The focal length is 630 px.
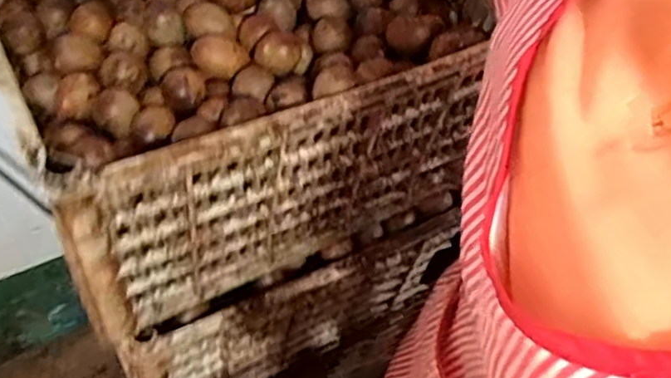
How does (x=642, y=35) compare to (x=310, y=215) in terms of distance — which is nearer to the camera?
(x=642, y=35)

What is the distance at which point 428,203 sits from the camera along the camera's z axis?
72.4cm

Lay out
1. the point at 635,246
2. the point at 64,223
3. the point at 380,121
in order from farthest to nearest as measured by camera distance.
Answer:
the point at 380,121, the point at 64,223, the point at 635,246

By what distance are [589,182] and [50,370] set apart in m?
1.260

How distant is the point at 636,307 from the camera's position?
0.650 feet

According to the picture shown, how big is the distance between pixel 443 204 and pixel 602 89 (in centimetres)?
50.2

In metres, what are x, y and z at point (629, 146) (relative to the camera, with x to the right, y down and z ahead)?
(0.097, -0.015, 0.222)

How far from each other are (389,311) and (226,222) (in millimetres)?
419

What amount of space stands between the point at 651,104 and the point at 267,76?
1.123 feet

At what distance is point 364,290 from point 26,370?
816 mm

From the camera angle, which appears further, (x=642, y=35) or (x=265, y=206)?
(x=265, y=206)

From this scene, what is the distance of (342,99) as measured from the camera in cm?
47.4

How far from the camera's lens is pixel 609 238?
0.686 feet

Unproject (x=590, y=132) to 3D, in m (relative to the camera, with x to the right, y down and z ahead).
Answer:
(0.088, -0.021, 0.231)

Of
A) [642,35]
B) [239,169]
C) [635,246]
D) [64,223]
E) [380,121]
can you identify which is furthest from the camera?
[380,121]

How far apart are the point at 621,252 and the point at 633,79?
64 millimetres

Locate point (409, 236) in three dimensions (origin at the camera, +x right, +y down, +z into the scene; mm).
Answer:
(79, 50, 721)

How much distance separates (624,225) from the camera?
0.680ft

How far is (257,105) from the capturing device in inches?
19.14

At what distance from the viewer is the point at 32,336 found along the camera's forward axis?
1199 millimetres

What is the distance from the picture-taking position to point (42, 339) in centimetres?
123.3

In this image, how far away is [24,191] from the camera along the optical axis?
0.781 m
